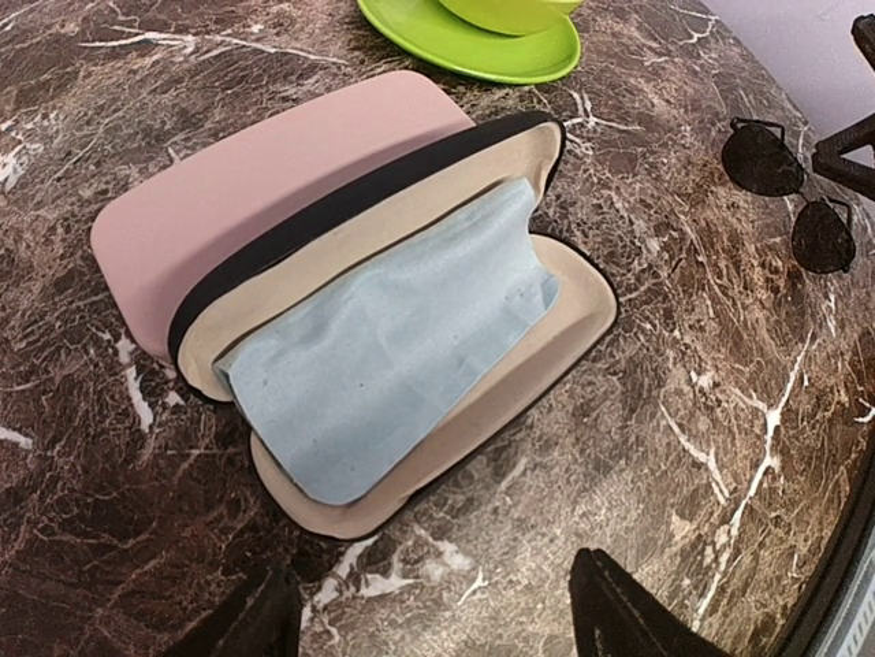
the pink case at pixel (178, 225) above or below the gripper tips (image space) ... above
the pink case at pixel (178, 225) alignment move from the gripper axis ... left by 9 cm and up by 6 cm
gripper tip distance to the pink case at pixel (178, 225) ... 14 cm
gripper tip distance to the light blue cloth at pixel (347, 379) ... 8 cm
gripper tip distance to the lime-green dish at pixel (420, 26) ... 28 cm
